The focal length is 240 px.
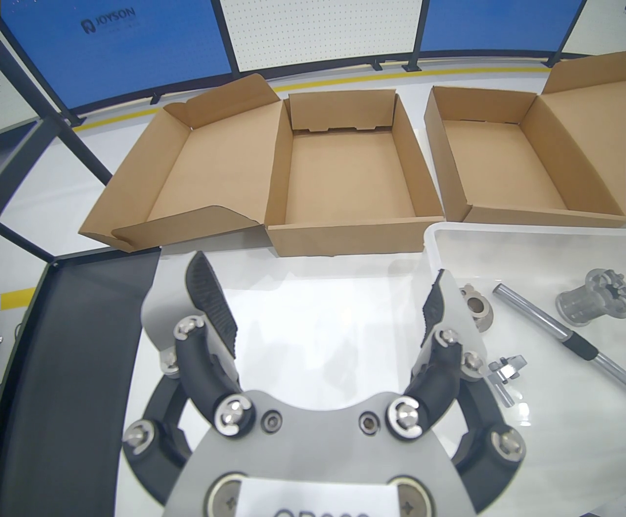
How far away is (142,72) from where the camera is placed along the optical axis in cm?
129.4

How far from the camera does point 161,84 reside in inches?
54.14

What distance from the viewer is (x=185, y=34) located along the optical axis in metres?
1.197

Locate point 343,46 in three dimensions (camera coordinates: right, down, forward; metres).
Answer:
(0.222, -1.316, 1.378)

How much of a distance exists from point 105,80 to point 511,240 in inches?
79.99

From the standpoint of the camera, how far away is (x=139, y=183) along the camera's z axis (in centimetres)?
35.8

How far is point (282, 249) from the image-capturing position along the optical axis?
12.35 inches

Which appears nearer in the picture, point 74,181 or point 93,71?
point 74,181

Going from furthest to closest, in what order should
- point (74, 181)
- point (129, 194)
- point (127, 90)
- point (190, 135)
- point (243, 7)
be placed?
point (127, 90)
point (243, 7)
point (74, 181)
point (190, 135)
point (129, 194)

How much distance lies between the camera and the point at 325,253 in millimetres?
320

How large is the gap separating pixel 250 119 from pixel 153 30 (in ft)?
4.704

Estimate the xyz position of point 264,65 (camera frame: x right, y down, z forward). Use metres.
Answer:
(-0.264, -1.202, 1.400)

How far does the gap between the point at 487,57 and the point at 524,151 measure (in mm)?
1779

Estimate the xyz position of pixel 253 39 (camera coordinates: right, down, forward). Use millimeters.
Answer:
(-311, -1266, 1279)

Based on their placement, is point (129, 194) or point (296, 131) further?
point (296, 131)

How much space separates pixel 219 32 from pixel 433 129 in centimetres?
149.9

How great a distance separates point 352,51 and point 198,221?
1757 mm

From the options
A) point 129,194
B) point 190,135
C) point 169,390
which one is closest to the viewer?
point 169,390

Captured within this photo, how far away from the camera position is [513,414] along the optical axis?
218mm

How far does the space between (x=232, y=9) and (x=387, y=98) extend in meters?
1.383

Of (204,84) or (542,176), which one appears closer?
(542,176)

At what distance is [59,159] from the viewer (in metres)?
1.090

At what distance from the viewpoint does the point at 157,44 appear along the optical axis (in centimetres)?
120.5
